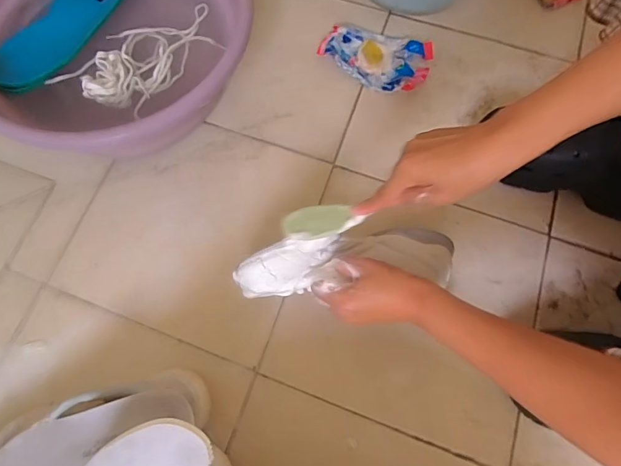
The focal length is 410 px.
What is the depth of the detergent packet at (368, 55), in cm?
63.8
